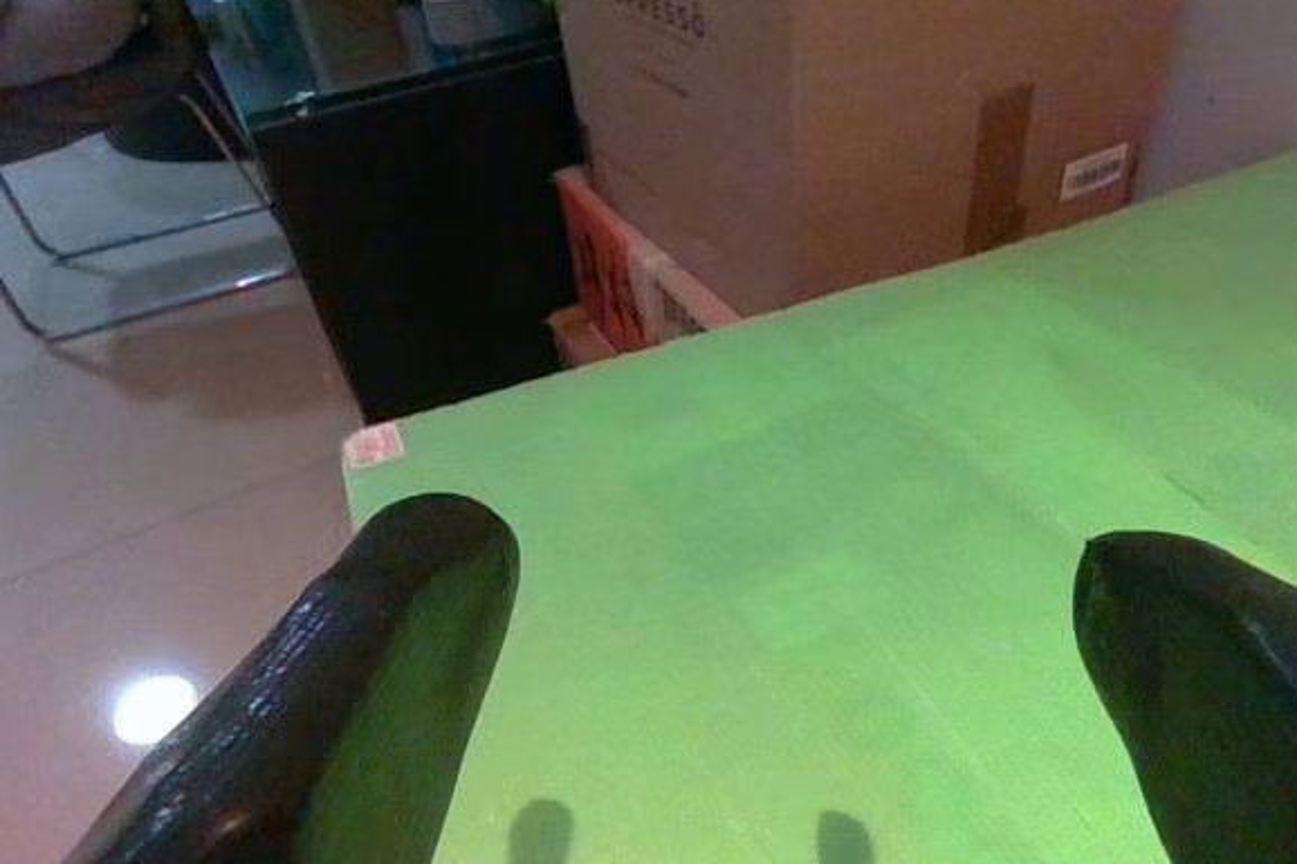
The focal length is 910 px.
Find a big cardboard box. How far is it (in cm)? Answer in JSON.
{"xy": [831, 102], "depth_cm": 49.2}
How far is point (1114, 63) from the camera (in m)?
0.586
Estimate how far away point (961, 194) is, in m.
0.576
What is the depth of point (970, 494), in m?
0.341
